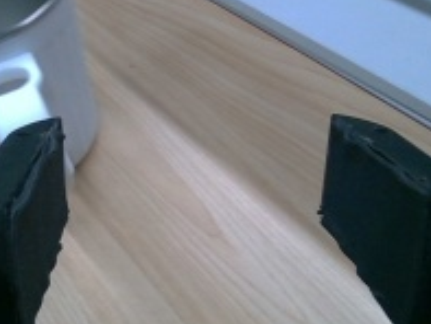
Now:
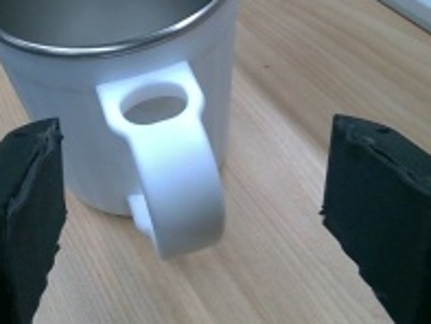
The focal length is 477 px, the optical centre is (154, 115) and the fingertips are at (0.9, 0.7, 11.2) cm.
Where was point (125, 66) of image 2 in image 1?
out of view
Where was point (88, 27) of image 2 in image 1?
out of view
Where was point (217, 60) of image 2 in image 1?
[59, 51]
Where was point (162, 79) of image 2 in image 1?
[13, 66]
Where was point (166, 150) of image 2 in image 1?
[14, 112]
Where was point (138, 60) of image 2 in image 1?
out of view
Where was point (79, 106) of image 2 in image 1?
out of view
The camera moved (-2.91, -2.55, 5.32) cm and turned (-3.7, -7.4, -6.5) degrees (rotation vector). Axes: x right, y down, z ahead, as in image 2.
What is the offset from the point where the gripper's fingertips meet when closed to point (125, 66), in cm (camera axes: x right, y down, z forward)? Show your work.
Same point in image 1: out of view, so can't triangulate
Depth by eye: about 13.0 cm
Right of the camera = (x - centre x) * depth / focal length = (125 - 154) * 13.0 / 477 = -0.8 cm
Down from the camera = (y - centre y) * depth / focal length = (66 - 115) * 13.0 / 477 = -1.3 cm
From the fingertips = (right, down, depth) - fingertips = (-0.8, -1.3, 13.0) - (0.9, 0.7, 11.2) = (-1.7, -2.0, 1.8) cm
Between the fingers? no
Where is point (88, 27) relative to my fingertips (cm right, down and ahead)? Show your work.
Same point in image 1: out of view, so can't triangulate
Depth by eye: about 18.6 cm
Right of the camera = (x - centre x) * depth / focal length = (88 - 154) * 18.6 / 477 = -2.6 cm
Down from the camera = (y - centre y) * depth / focal length = (27 - 115) * 18.6 / 477 = -3.4 cm
From the fingertips = (right, down, depth) - fingertips = (-2.6, -3.4, 18.6) - (0.9, 0.7, 11.2) = (-3.5, -4.1, 7.4) cm
Between the fingers? no
